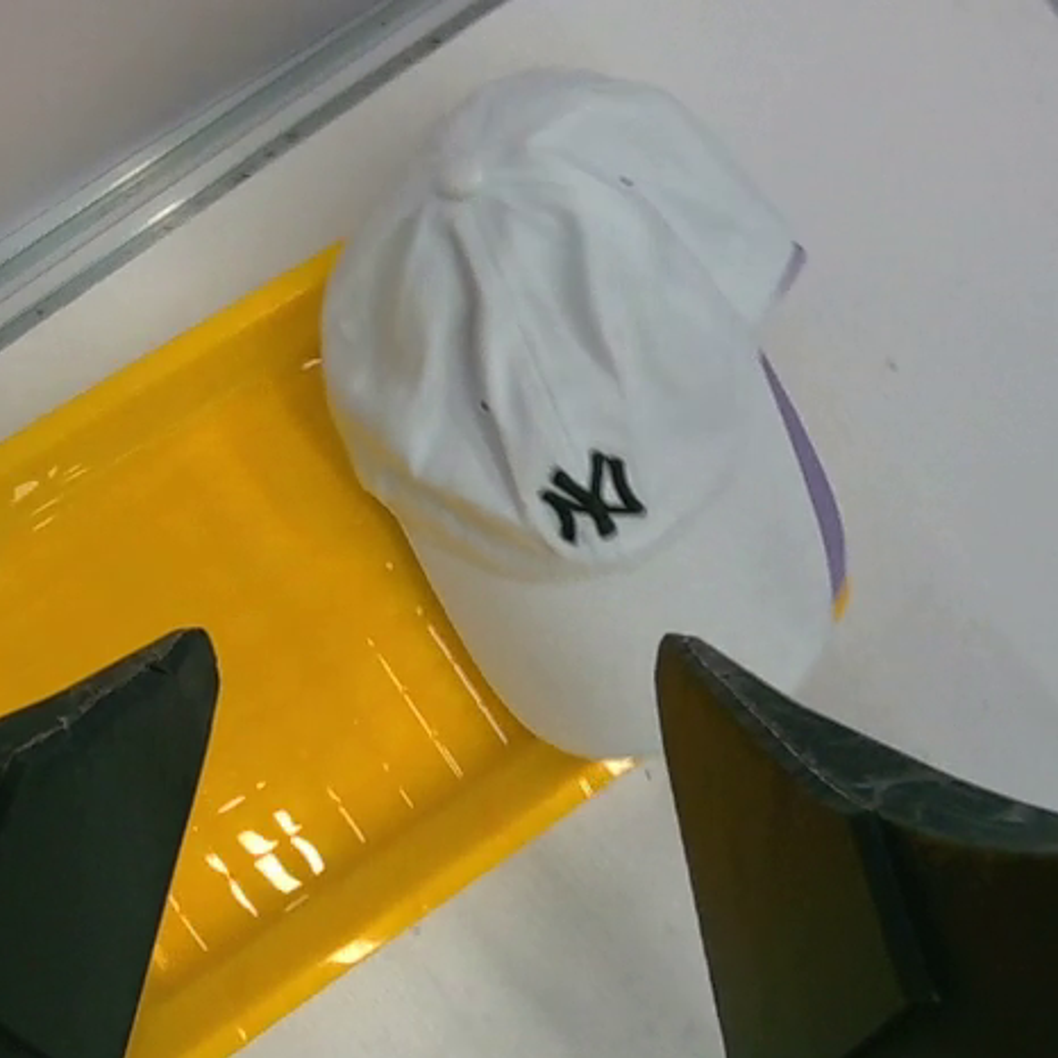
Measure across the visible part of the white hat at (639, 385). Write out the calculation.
Real size ~ 17.5 cm
Edges: (408, 533), (770, 303)
Size in the image = sqrt((770 - 408)**2 + (533 - 303)**2) = 429 px
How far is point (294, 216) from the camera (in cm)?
42.6
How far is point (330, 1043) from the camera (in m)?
0.407
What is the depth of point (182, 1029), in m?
0.352
